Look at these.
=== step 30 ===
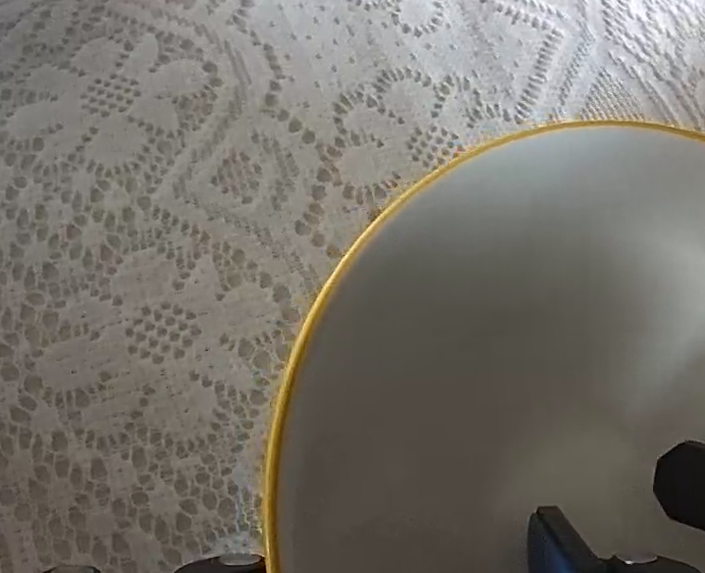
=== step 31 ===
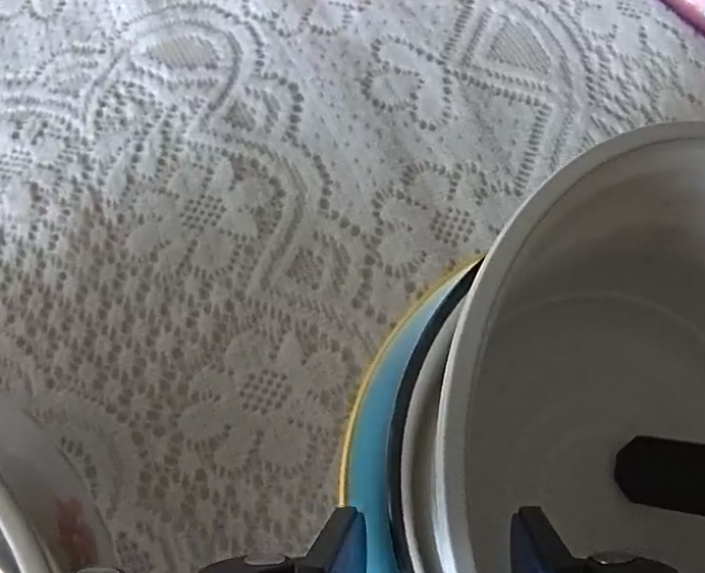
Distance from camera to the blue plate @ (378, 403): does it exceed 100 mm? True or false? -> True
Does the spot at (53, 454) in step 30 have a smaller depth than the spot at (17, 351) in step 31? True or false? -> True
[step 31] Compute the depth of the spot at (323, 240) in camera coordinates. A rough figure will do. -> 286 mm
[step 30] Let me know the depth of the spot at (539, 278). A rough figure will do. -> 142 mm
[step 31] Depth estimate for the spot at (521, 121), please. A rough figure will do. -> 310 mm
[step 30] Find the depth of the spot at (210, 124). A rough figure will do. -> 211 mm
